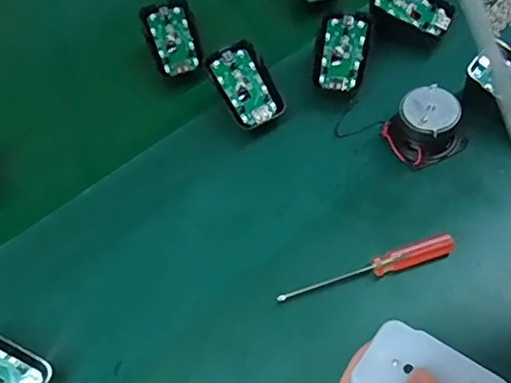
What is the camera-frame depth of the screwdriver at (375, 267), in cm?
38.3
